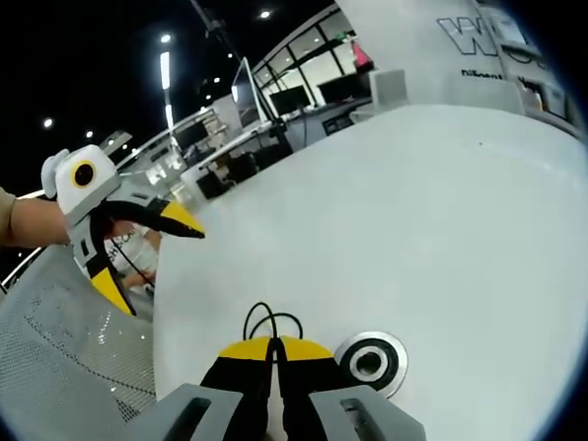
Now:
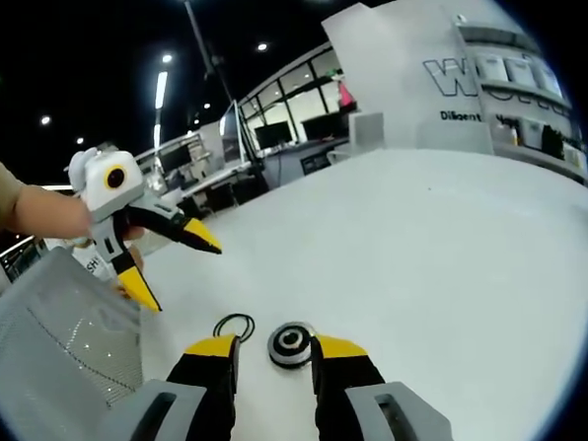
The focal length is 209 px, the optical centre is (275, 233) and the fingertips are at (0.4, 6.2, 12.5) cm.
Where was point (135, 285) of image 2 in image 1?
[106, 289]
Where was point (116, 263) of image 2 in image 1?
[90, 266]
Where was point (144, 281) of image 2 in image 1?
[117, 283]
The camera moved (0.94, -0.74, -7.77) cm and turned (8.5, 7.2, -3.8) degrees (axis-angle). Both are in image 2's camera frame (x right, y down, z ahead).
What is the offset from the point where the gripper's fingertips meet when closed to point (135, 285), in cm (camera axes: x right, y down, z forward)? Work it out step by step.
Same point in image 1: (106, 289)
Lens distortion: too large to triangulate
Depth by eye ≈ 14.7 cm
Right of the camera ≈ -12.1 cm
Down from the camera ≈ 4.5 cm
Offset = (right, down, depth) − fingertips = (-12.1, 4.5, 14.7) − (0.4, 6.2, 12.5) = (-12.5, -1.7, 2.2) cm
Would closing now pinch that exact spot? no
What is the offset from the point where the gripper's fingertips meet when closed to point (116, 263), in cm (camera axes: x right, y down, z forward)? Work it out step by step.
Same point in image 1: (90, 266)
Lens distortion: too large to triangulate
Depth by eye ≈ 15.4 cm
Right of the camera ≈ -14.9 cm
Down from the camera ≈ 2.9 cm
Offset = (right, down, depth) − fingertips = (-14.9, 2.9, 15.4) − (0.4, 6.2, 12.5) = (-15.3, -3.3, 2.9) cm
Would closing now pinch that exact spot? no
